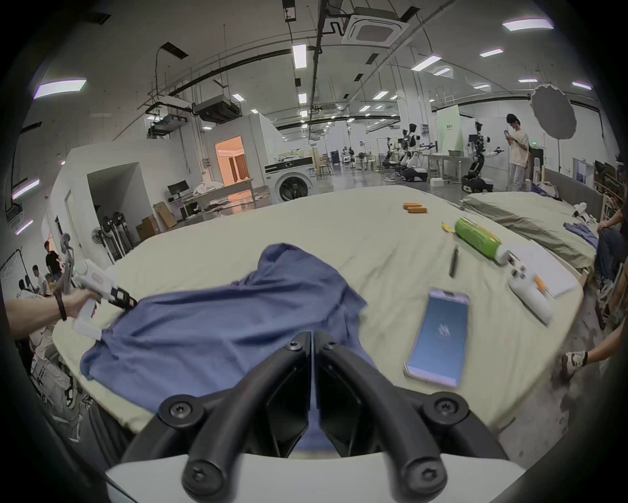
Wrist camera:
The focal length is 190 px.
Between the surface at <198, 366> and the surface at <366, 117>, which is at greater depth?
surface at <366, 117>
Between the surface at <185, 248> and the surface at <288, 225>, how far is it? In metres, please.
0.48
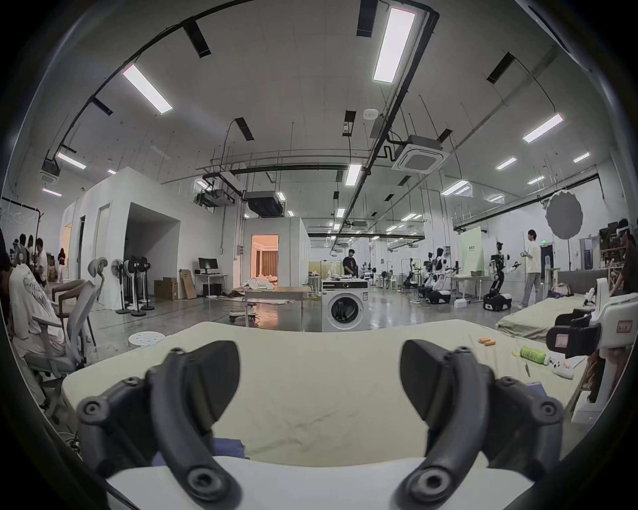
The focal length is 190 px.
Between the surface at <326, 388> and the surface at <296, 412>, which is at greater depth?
surface at <326, 388>
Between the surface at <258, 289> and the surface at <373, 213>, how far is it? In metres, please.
8.46
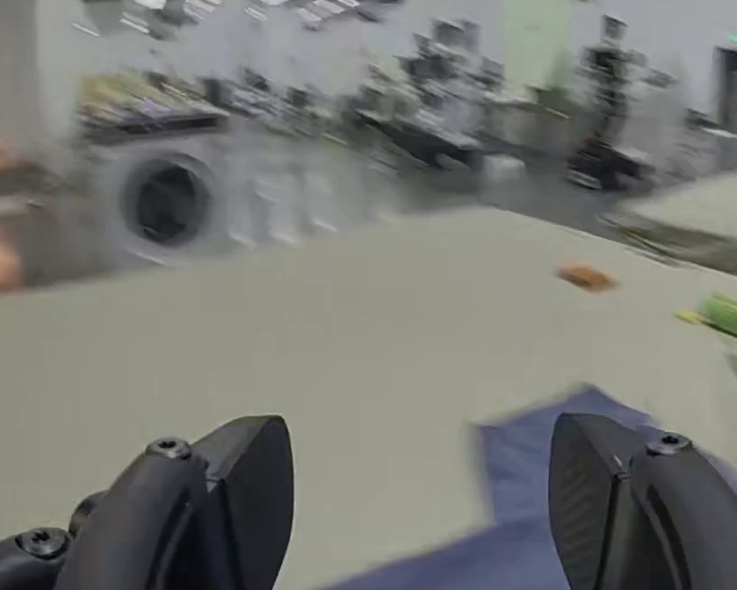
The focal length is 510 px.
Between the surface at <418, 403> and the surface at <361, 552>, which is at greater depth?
surface at <418, 403>
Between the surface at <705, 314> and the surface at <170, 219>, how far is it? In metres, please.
2.05
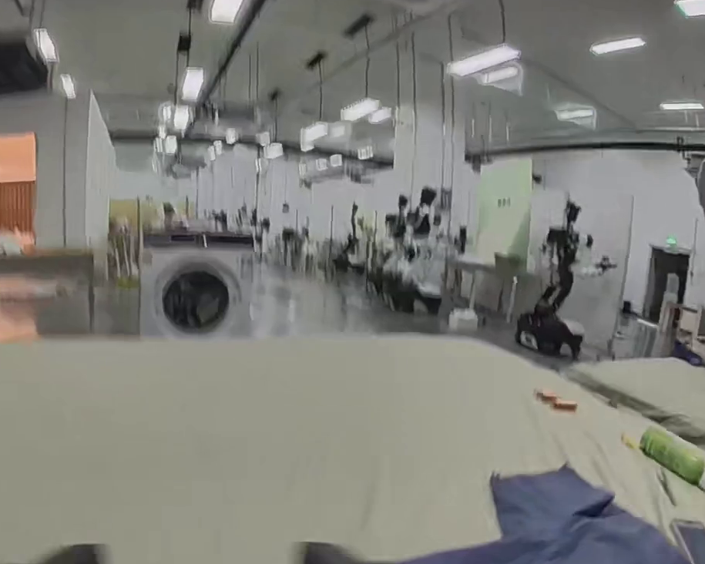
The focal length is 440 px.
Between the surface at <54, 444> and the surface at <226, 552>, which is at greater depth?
surface at <54, 444>
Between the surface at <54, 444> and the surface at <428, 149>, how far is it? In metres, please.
7.93
